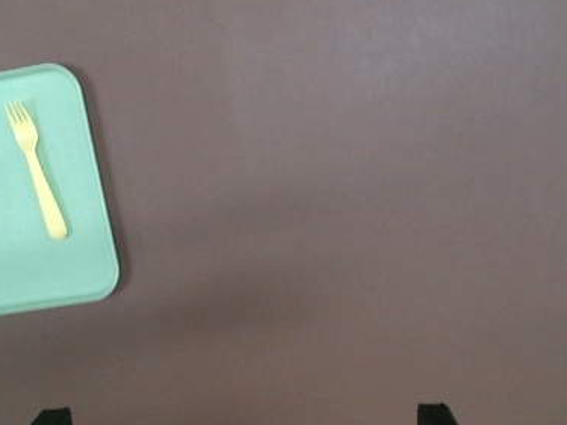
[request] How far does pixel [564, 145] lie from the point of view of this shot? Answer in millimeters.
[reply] 606 millimeters.
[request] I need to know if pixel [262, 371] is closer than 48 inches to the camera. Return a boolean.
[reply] True
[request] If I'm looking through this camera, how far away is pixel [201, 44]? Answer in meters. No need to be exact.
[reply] 0.62 meters.
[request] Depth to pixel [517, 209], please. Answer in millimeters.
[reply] 621 millimeters.
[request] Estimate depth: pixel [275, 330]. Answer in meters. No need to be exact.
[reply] 0.66 meters.
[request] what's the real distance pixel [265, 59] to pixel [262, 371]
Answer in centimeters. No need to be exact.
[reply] 35 centimeters.
